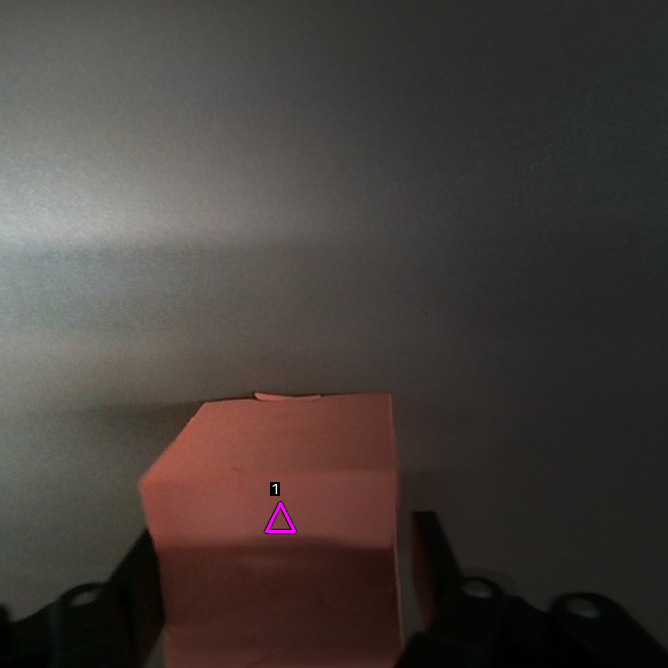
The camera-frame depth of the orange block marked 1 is 122 millimeters.
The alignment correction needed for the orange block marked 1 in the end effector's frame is 1 millimeter left and 23 millimeters up.
